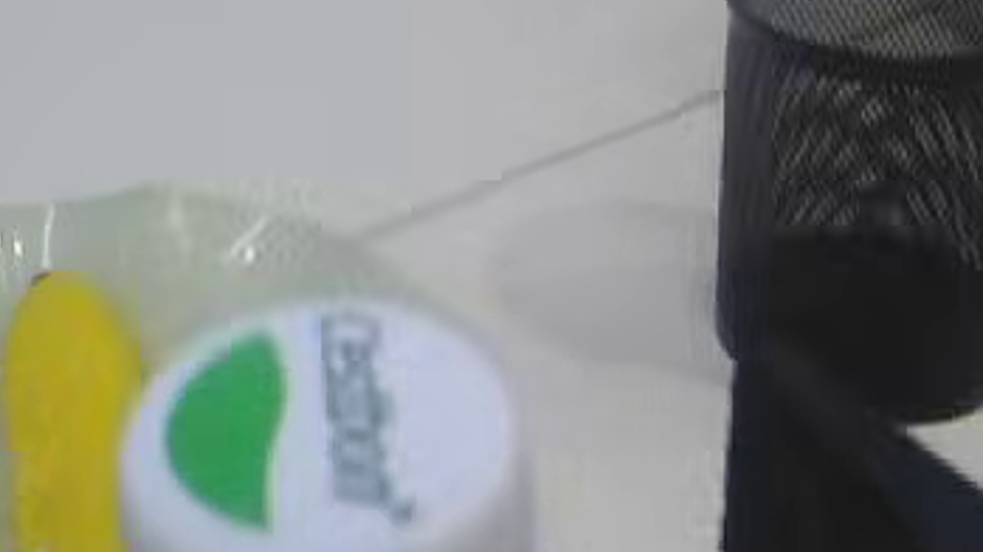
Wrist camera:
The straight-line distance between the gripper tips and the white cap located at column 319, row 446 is 1.9 centimeters.
